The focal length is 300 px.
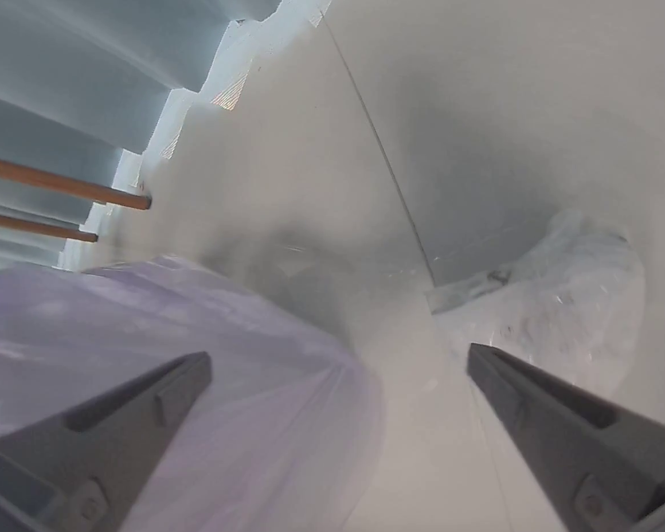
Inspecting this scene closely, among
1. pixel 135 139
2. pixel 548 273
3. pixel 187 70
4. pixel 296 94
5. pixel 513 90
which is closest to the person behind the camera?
pixel 548 273

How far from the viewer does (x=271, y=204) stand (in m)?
0.32

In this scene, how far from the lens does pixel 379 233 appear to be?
9.86 inches

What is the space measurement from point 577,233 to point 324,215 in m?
0.21

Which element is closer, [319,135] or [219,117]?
[319,135]

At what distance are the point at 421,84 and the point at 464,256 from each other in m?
0.16

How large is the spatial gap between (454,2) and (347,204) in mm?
237

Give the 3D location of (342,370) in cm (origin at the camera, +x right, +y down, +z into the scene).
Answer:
(0.8, 9.1, 25.6)

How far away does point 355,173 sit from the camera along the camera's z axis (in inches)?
10.46

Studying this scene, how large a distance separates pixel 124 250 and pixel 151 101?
306 mm

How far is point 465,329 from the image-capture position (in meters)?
0.17

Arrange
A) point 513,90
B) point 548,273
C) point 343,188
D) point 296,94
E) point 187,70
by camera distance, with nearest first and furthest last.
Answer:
point 548,273, point 513,90, point 343,188, point 296,94, point 187,70

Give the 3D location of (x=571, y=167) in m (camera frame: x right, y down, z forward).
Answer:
(0.172, -0.063, 0.166)

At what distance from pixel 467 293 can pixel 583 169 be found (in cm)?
12.8

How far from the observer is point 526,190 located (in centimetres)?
18.5

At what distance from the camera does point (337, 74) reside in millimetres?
283

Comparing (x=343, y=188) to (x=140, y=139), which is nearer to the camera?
(x=343, y=188)

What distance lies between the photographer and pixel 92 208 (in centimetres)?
66.4

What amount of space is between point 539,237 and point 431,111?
0.449 ft

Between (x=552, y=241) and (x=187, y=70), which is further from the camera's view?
(x=187, y=70)

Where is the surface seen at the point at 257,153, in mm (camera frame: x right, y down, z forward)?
(-94, -136, 341)

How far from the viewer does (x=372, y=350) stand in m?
0.25

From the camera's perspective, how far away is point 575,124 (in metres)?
0.16
